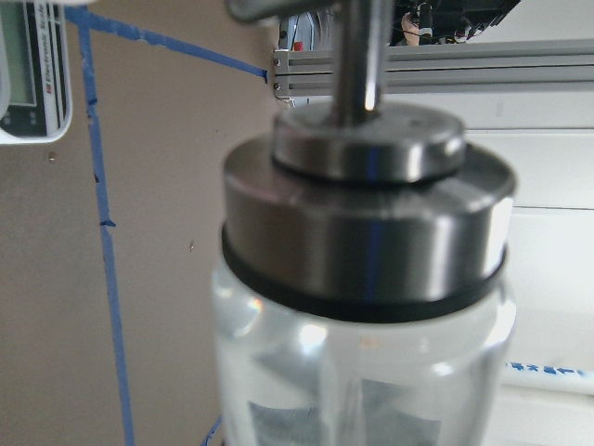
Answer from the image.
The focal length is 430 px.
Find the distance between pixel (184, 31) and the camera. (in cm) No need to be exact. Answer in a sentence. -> In camera coordinates, pixel (184, 31) has a depth of 38 cm.
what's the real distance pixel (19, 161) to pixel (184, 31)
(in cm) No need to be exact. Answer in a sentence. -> The Euclidean distance from pixel (19, 161) to pixel (184, 31) measures 21 cm.
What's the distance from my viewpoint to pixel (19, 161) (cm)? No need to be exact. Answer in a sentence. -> In this image, the depth of pixel (19, 161) is roughly 22 cm.
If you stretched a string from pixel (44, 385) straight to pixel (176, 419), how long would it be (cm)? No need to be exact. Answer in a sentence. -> The direct distance between pixel (44, 385) and pixel (176, 419) works out to 18 cm.
